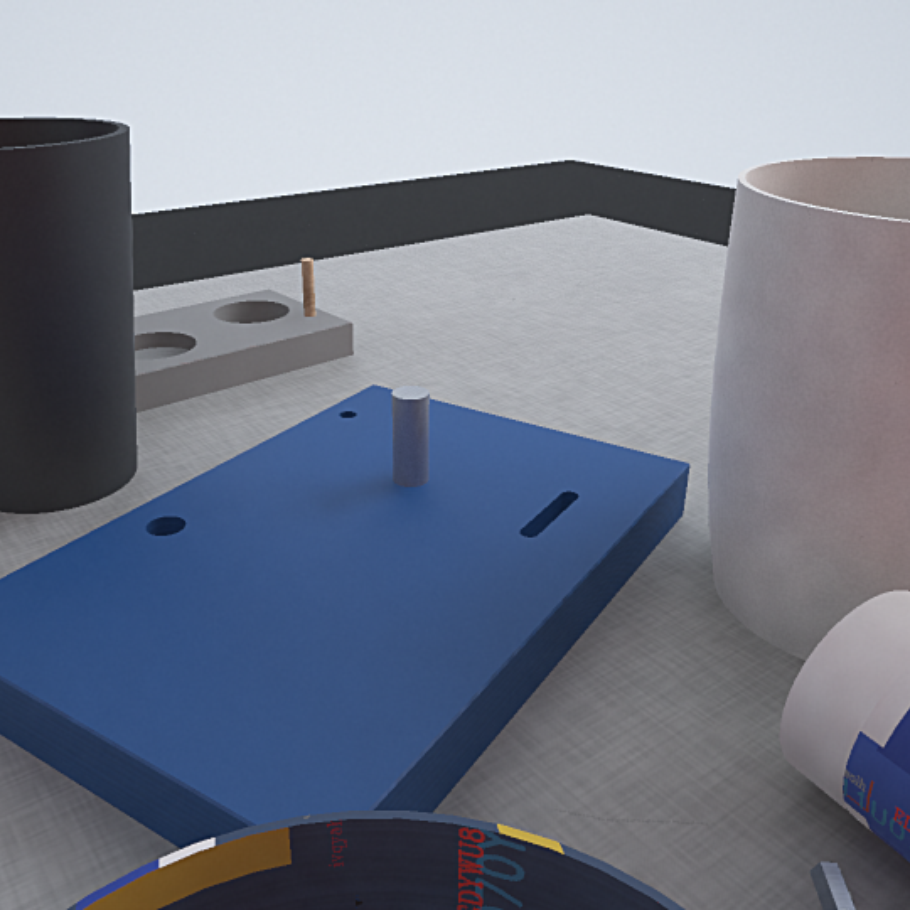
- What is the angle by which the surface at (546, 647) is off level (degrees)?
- 90°
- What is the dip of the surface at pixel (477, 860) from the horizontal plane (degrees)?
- 89°
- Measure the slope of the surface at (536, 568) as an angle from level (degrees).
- 0°
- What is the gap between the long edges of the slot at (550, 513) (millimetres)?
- 5 mm
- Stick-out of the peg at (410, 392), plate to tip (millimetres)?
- 28 mm
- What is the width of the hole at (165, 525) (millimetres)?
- 11 mm
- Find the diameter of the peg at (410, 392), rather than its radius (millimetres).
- 11 mm
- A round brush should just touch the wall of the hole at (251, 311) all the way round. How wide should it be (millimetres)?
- 35 mm
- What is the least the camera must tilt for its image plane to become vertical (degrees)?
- 26°
